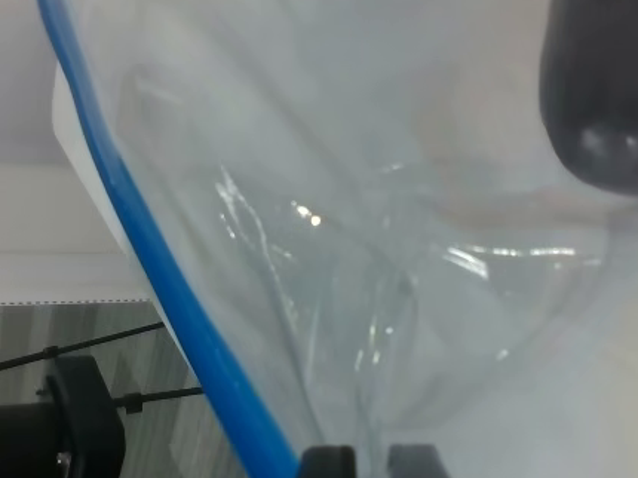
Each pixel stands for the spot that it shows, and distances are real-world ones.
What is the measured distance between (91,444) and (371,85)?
0.355m

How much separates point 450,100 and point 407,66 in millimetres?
27

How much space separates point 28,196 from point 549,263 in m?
1.287

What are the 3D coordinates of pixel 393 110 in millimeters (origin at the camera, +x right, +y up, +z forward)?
(27, 47, 330)

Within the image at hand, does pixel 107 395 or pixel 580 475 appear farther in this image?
pixel 107 395

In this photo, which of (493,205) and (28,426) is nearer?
(493,205)

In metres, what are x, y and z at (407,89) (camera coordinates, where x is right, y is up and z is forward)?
(0.032, 0.054, 0.325)

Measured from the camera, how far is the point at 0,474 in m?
0.574

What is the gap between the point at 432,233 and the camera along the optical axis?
30.1 centimetres

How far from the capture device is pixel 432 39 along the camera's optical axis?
1.042ft

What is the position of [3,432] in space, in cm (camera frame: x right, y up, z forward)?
(-20.6, -12.7, 58.7)

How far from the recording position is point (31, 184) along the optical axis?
140.9 centimetres

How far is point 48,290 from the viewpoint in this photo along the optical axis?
164.3 cm

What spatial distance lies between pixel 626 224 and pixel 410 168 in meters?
0.093

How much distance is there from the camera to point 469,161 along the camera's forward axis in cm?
29.9

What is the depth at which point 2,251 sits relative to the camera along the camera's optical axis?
61.35 inches

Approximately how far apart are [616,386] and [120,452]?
0.421 meters

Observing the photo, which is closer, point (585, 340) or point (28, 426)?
point (585, 340)

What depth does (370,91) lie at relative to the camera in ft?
1.121

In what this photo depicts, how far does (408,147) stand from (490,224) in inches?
2.05

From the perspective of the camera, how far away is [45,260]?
1612 millimetres
